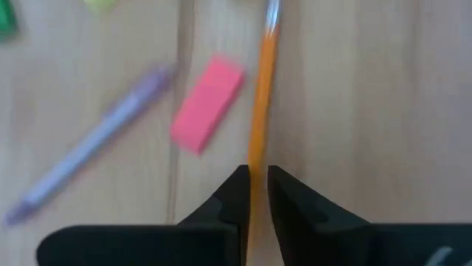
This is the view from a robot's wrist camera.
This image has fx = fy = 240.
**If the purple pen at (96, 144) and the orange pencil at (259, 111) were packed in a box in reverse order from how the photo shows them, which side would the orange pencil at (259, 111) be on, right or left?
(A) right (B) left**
(B)

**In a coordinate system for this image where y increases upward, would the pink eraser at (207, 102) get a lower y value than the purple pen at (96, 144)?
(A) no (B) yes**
(A)

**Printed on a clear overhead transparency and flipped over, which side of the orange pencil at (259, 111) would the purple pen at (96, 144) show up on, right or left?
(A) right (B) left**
(A)

